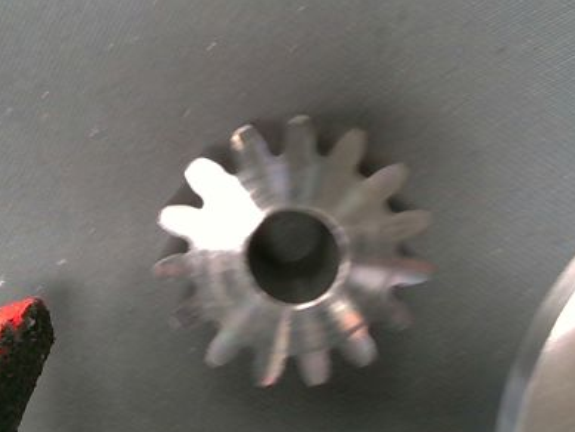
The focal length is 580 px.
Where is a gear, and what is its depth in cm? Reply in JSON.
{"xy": [294, 261], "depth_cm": 10.7}
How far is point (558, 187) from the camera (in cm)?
11.5
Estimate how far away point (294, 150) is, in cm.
9.9
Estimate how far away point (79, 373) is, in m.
0.11
